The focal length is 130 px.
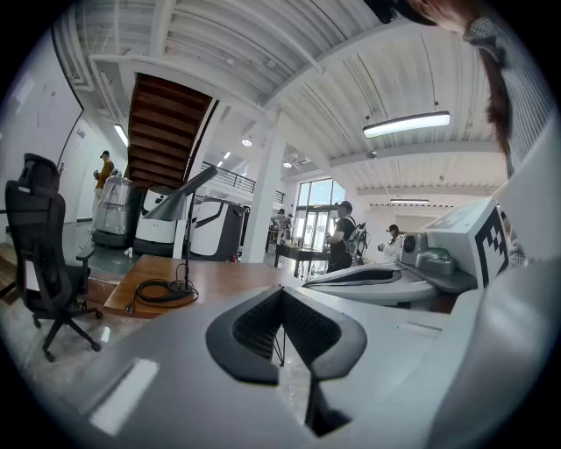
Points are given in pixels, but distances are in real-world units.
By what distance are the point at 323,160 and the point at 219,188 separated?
19.519ft

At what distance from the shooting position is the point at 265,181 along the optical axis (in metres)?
1.673

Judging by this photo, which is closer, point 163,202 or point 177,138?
point 163,202

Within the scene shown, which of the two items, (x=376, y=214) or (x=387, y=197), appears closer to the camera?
(x=387, y=197)

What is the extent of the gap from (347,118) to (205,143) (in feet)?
6.829

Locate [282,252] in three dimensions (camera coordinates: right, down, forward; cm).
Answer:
(5.7, 45.4, 204.1)

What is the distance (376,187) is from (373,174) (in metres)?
0.911

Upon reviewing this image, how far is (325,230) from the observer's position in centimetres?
723.5

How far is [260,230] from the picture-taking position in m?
1.670

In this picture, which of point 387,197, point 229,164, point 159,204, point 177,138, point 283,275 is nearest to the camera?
point 159,204

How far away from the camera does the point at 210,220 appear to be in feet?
5.525

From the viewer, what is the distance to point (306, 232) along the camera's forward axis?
26.459 ft

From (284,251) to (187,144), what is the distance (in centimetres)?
253.3

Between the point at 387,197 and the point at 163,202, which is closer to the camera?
the point at 163,202

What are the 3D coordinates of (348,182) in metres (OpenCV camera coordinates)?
(2.086, -1.218, 3.618)

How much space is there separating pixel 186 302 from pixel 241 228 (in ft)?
5.347

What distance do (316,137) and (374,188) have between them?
9.281ft

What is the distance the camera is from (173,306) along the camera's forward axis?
337 millimetres

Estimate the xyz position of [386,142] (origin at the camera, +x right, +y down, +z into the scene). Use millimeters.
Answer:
(1942, -1468, 1784)

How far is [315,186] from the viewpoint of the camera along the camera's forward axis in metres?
8.254

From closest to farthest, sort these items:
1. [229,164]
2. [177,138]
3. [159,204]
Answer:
1. [159,204]
2. [177,138]
3. [229,164]

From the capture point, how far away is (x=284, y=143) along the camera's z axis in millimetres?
1843

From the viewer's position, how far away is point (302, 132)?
2148 millimetres
